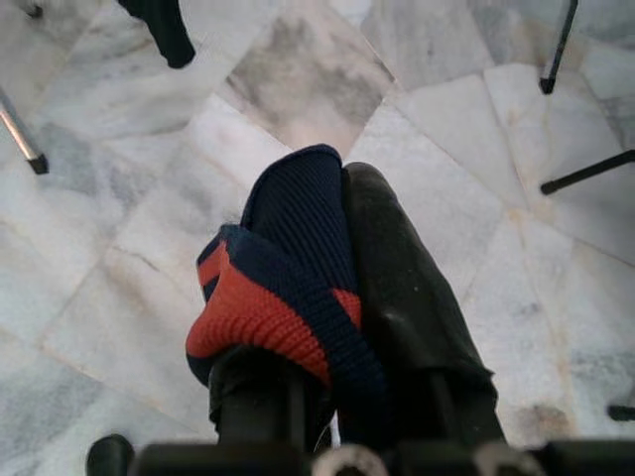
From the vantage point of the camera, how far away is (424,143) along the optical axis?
2.752ft

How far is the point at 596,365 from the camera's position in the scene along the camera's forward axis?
0.71 metres

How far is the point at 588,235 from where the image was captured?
2.635 ft

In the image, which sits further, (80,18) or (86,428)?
(80,18)

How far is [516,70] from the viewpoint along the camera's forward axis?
91.4 cm

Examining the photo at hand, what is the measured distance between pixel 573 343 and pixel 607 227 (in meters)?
0.26

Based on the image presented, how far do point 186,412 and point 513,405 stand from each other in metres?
0.55

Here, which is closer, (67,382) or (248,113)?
(67,382)

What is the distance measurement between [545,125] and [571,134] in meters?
0.06

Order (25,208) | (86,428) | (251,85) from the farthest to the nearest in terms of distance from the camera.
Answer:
(251,85), (25,208), (86,428)

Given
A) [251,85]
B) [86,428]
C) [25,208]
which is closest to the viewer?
[86,428]

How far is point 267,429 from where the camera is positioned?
0.07 m

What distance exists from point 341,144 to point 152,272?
440mm

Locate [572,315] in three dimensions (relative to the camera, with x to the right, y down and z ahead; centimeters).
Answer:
(47.4, 15.6, 74.1)

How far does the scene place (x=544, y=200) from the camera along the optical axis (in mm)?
818

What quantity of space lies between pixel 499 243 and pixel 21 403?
0.87 metres

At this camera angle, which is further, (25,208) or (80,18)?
(80,18)

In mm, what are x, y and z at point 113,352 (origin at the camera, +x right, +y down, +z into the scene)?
(-341, 201, 665)

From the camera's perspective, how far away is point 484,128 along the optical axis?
2.825 feet

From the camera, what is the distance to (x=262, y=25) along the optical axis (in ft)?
3.00

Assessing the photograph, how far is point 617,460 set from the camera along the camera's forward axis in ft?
0.20

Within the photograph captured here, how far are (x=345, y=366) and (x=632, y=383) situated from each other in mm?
876

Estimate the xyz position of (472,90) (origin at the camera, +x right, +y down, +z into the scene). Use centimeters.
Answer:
(34.5, -31.5, 89.0)
